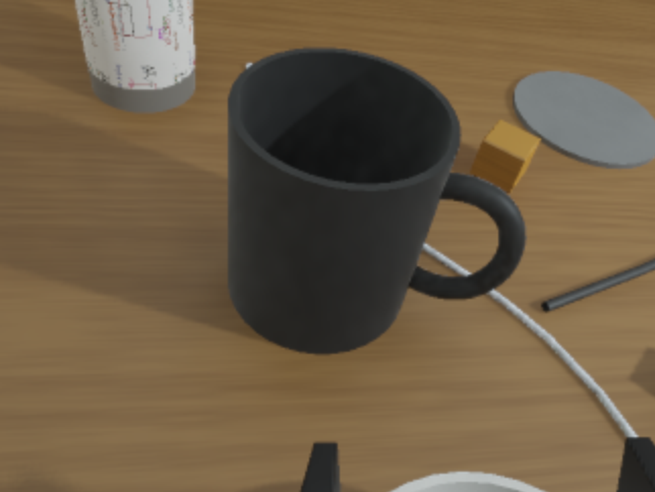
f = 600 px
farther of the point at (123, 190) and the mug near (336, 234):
the point at (123, 190)
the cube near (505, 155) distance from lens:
31.6 cm
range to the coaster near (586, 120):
38.4 cm
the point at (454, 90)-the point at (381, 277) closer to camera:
the point at (381, 277)
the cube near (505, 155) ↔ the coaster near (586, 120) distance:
10.7 cm
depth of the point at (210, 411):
22.5 cm
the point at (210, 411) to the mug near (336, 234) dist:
8.6 cm
